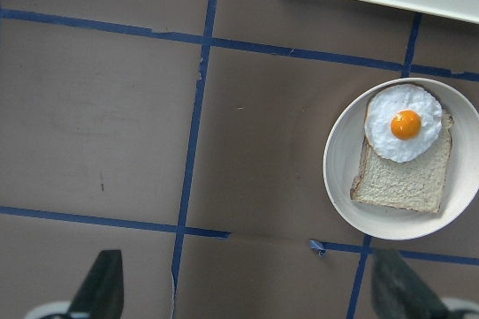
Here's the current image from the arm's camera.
Hit the egg @ (402, 120) from its right side, as seen in the image: would it move toward the picture's middle? yes
To turn away from the egg @ (402, 120), should the wrist camera pan right or left? left
